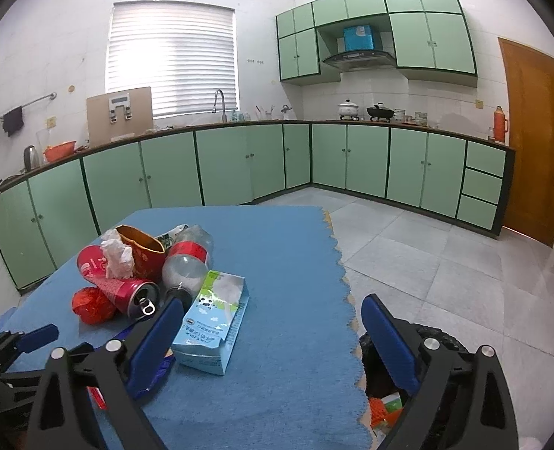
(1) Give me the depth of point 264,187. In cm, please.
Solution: 220.5
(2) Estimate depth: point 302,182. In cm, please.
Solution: 259.3
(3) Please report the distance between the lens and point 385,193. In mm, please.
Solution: 2041
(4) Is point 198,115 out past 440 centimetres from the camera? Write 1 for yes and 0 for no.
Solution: 0
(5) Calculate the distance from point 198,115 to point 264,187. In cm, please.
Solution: 101.1
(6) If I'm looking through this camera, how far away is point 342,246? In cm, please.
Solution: 139.8
